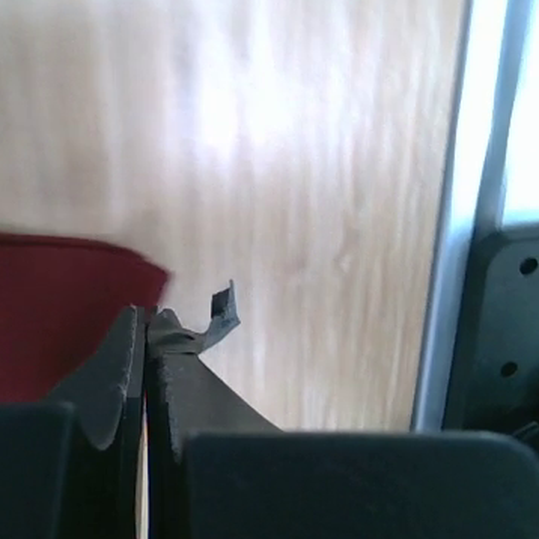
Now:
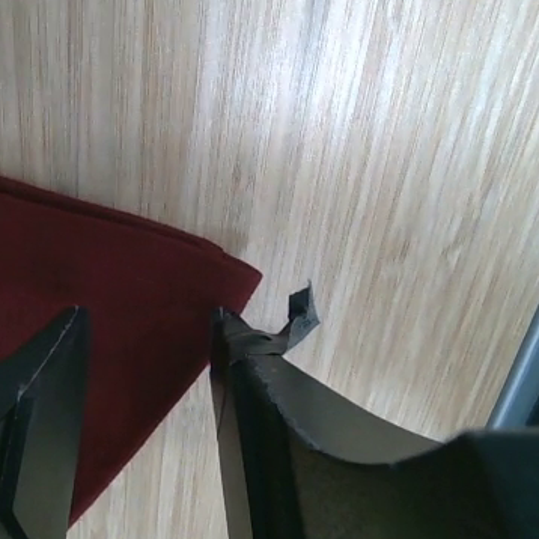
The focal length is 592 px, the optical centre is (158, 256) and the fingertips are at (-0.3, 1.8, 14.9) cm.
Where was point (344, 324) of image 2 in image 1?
[267, 331]
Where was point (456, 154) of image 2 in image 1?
[327, 180]
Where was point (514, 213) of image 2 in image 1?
[385, 219]
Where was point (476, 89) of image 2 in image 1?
[328, 128]
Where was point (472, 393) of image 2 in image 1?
[392, 376]
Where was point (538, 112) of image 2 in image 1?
[382, 138]
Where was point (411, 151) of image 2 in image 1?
[289, 183]
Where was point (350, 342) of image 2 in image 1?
[276, 346]
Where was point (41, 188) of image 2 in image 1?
out of view
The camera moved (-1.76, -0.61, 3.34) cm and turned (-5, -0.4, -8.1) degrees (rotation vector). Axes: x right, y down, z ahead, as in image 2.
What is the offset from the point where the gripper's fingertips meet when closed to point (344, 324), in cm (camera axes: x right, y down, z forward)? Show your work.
In image 1: (267, 331)
Lens distortion: small
Corrected for the turn = (267, 331) rotated by (5, 0.4, 8.1) degrees = (262, 294)
Disparity in x = 262 - 344 = -82 px
Pixels from centre = 262 - 158 = 104 px
Depth = (focal length * move right - pixels from centre * move ahead) / disparity = (592 * (-1.76) - 104 * 3.34) / (-82) = (-1041.92 - 347.36) / (-82) = -1389.28 / (-82) = 16.9 cm
Right of the camera = (x - centre x) * depth / focal length = (344 - 158) * 16.9 / 592 = 5.3 cm
Down from the camera = (y - centre y) * depth / focal length = (324 - 256) * 16.9 / 592 = 1.9 cm
Offset = (right, down, depth) - fingertips = (5.3, 1.9, 16.9) - (-0.3, 1.8, 14.9) = (5.6, 0.1, 2.0) cm
Between the fingers? no
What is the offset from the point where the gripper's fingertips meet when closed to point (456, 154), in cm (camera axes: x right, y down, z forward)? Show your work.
In image 1: (327, 180)
Lens distortion: small
Corrected for the turn = (327, 180) rotated by (5, 0.4, 8.1) degrees = (347, 152)
Disparity in x = 347 - 456 = -109 px
Pixels from centre = 347 - 158 = 189 px
Depth = (focal length * move right - pixels from centre * move ahead) / disparity = (592 * (-1.76) - 189 * 3.34) / (-109) = (-1041.92 - 631.26) / (-109) = -1673.18 / (-109) = 15.4 cm
Right of the camera = (x - centre x) * depth / focal length = (456 - 158) * 15.4 / 592 = 7.8 cm
Down from the camera = (y - centre y) * depth / focal length = (154 - 256) * 15.4 / 592 = -2.7 cm
Offset = (right, down, depth) - fingertips = (7.8, -2.7, 15.4) - (-0.3, 1.8, 14.9) = (8.1, -4.5, 0.5) cm
Between the fingers? no
